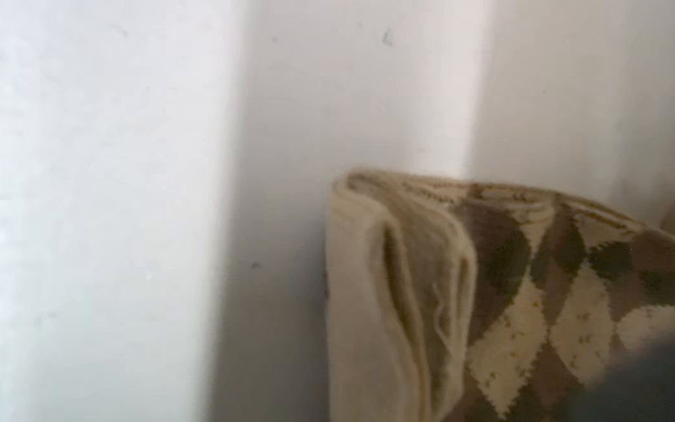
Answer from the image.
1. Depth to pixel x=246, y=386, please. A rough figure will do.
4 inches
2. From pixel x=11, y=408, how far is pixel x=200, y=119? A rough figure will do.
2 inches
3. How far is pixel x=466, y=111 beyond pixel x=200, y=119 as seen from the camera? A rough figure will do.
1 inch
